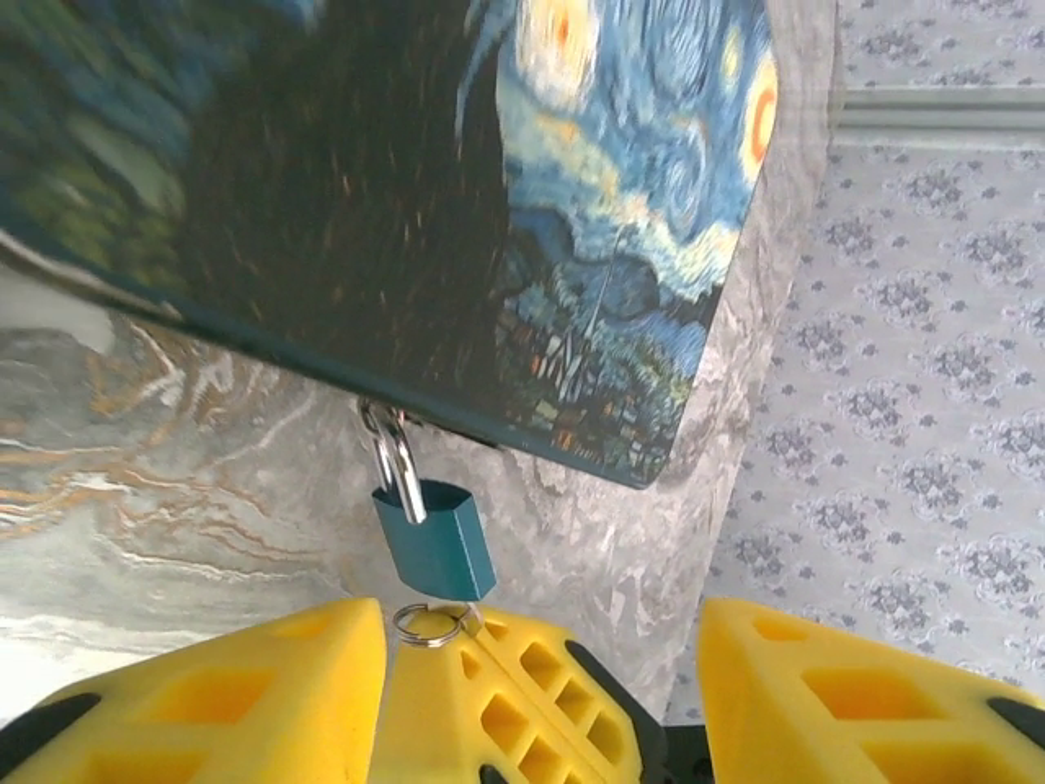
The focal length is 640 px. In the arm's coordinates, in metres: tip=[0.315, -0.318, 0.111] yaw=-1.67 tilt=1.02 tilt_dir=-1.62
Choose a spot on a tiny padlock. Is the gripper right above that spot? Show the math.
Tiny padlock: pixel (430, 518)
Where the gripper would land: (172, 467)
Gap right in the image ≈ 0.023 m
Gap up in the image ≈ -0.007 m
Image right, in the arm's axes = (cos(yaw), sin(yaw)) = (cos(-1.67), sin(-1.67)) = (-0.099, -0.995)
Image up, in the arm's axes = (-sin(yaw), cos(yaw)) = (0.995, -0.099)
Move = gap right * image right + gap up * image up = 0.023 * (-0.099, -0.995) + (-0.007) * (0.995, -0.099) = (-0.009, -0.022) m
Target = tip + move = (0.315, -0.318) + (-0.009, -0.022) = (0.306, -0.340) m
Length of the move = sqrt((-0.009)^2 + (-0.022)^2) = 0.024 m
Lined up (within 0.02 m)? 0.024 >= 0.02, so no
